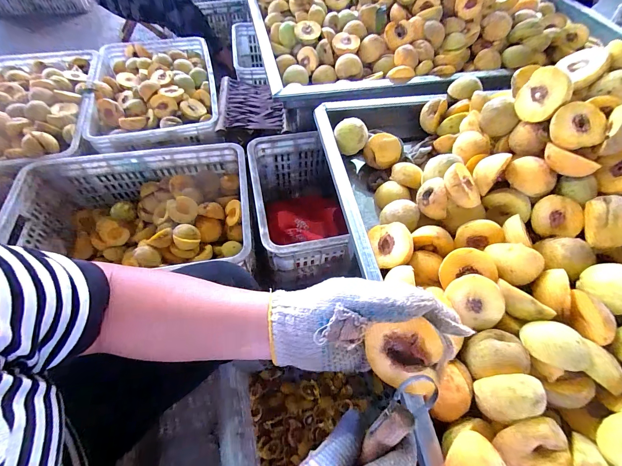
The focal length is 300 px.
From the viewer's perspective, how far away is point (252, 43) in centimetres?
128.6

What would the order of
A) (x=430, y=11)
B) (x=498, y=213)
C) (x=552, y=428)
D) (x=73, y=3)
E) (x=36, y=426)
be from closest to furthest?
(x=36, y=426), (x=552, y=428), (x=498, y=213), (x=430, y=11), (x=73, y=3)

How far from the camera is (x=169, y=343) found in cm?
28.8

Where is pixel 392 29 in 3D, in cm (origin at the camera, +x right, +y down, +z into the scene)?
(20.1, -50.6, 74.0)

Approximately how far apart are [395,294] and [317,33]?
0.752m

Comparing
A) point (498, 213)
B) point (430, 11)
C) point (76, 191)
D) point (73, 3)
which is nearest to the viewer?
point (498, 213)

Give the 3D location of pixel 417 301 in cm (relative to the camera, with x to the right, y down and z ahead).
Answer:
(8.0, 5.1, 22.3)

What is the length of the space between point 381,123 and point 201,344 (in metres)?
0.557

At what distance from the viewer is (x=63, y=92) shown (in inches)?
35.41

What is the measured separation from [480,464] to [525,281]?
0.220 meters

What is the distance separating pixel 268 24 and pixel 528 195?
78.6 centimetres

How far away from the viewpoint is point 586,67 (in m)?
0.461

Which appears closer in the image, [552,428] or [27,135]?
[552,428]

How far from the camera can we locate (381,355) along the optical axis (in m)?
0.253

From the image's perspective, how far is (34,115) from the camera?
2.666 ft

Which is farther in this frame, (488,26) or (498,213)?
(488,26)

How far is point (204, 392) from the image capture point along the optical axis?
72.7cm

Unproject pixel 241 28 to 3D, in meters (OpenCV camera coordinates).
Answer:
(-0.291, -0.856, 1.250)

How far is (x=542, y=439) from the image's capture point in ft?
0.922

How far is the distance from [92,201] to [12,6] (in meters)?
1.918

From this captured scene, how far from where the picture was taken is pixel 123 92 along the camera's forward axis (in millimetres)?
934

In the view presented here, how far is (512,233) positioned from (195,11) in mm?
1602

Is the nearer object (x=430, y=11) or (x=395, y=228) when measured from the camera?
(x=395, y=228)
